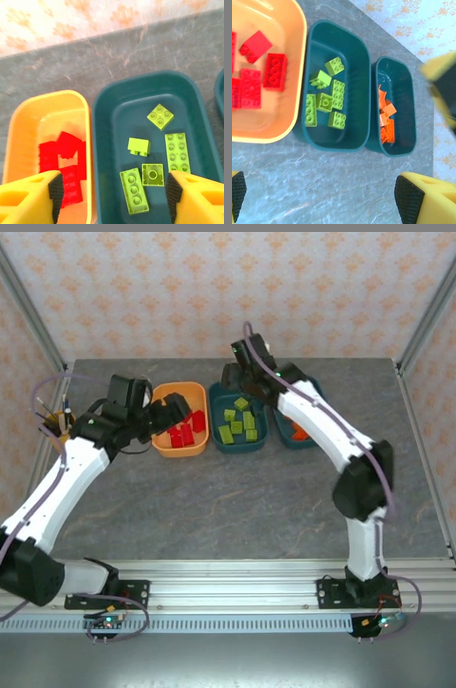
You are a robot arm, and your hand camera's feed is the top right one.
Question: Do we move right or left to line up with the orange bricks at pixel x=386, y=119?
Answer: right

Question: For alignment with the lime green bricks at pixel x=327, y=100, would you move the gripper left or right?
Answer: right

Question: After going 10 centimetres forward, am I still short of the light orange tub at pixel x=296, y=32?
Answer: yes

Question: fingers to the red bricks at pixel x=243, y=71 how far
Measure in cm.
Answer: approximately 24.9 centimetres

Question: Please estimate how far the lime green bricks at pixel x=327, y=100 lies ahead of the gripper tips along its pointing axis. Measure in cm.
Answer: approximately 28.2 centimetres

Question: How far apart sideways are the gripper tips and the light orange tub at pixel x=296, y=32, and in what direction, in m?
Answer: 0.045 metres to the left

